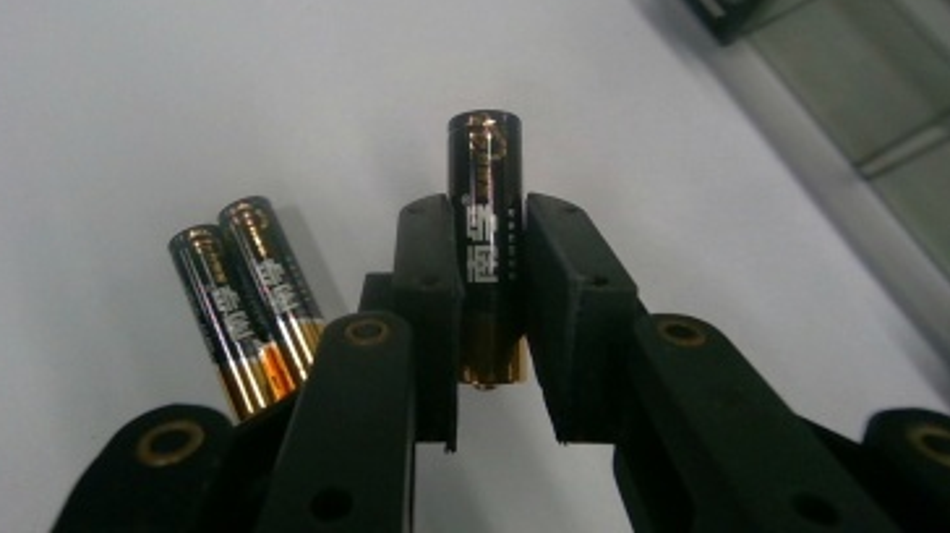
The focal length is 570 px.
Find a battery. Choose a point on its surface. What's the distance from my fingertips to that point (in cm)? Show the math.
Where the fingertips would meet: pixel (479, 252), depth ≈ 11.2 cm
Battery: pixel (254, 372), depth ≈ 12.9 cm
Forward = object depth − fingertip depth = 12.9 − 11.2 = 1.7 cm
Right of the fingertips ≈ -5.0 cm
Down from the fingertips ≈ 2.8 cm
Distance = √(forward² + right² + down²) = √(1.7² + (-5.0)² + 2.8²) = 6.0 cm
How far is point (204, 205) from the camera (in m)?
0.156
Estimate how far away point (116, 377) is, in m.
0.145
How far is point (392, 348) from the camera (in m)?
0.068
